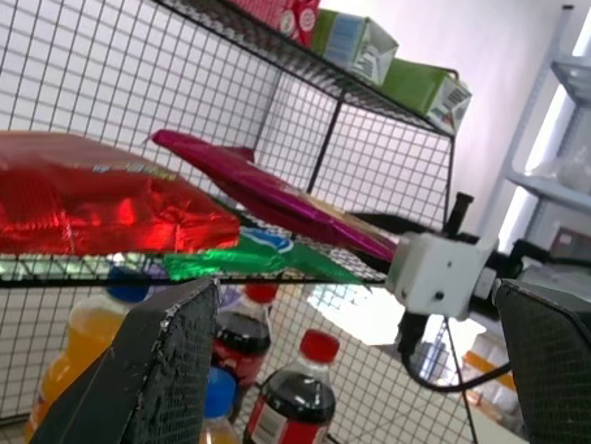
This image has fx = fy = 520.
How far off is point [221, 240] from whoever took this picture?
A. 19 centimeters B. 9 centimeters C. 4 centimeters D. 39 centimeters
A.
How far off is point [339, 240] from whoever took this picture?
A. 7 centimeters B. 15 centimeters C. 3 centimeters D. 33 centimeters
D.
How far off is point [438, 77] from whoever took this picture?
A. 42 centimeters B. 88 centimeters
A.
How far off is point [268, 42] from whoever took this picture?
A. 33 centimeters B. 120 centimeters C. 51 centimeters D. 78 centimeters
A.
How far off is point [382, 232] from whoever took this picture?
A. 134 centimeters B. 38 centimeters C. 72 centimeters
B.
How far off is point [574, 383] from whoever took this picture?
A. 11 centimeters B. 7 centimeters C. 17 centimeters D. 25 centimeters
B.
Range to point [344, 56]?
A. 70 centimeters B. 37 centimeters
B.
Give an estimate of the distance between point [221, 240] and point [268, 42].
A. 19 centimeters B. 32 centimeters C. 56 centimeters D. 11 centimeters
A.
